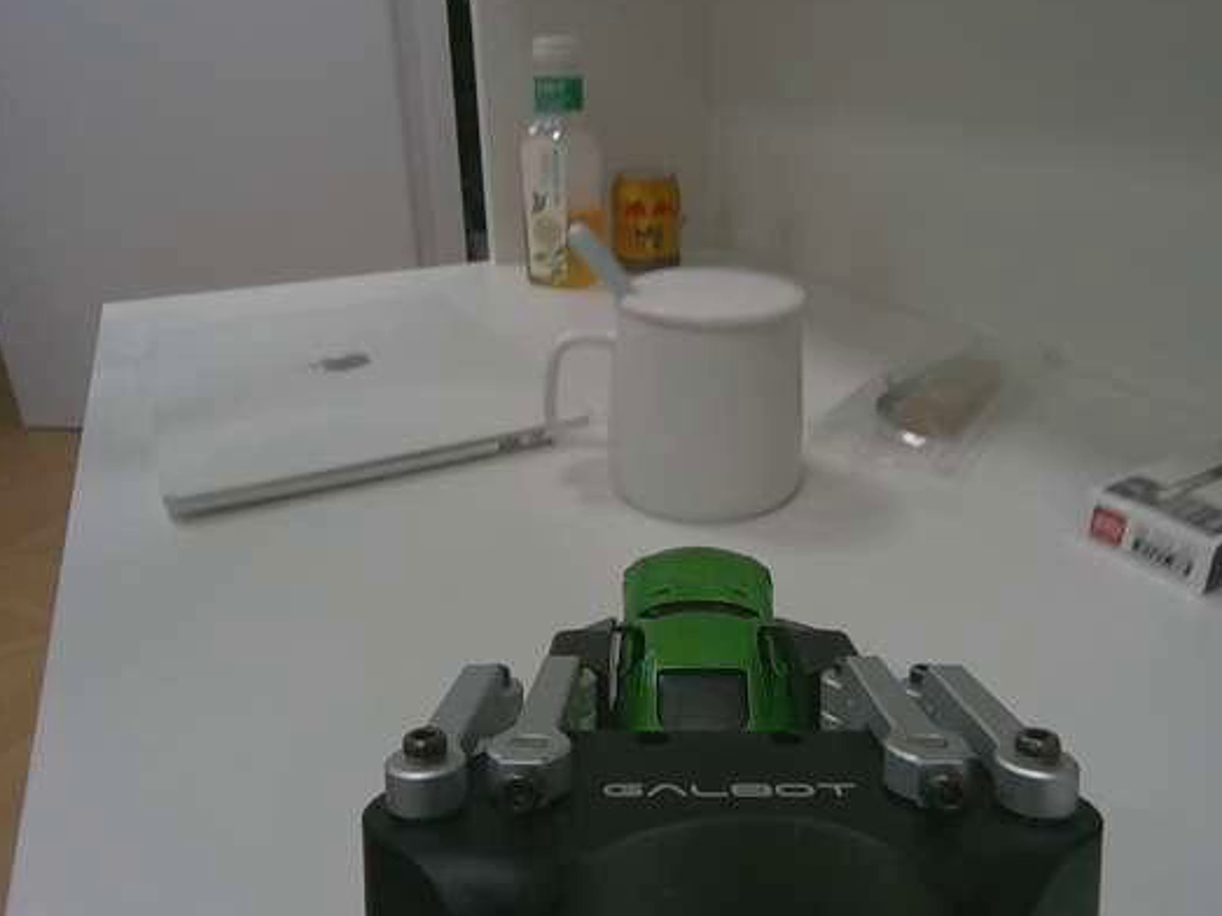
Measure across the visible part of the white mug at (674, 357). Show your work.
Actual span ≈ 11.6 cm
Opposite edges: (674, 269), (674, 519)
Span in pixels = 519 - 269 = 250 px
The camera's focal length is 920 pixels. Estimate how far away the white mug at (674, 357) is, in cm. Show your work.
Depth = focal length * actual span / span in pixels = 920 * 11.6 / 250 = 42.7 cm
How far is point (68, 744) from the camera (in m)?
0.282
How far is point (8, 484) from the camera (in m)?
2.131
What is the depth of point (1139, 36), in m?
0.520
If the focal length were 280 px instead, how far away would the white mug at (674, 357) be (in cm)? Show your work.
Depth = focal length * actual span / span in pixels = 280 * 11.6 / 250 = 13.0 cm
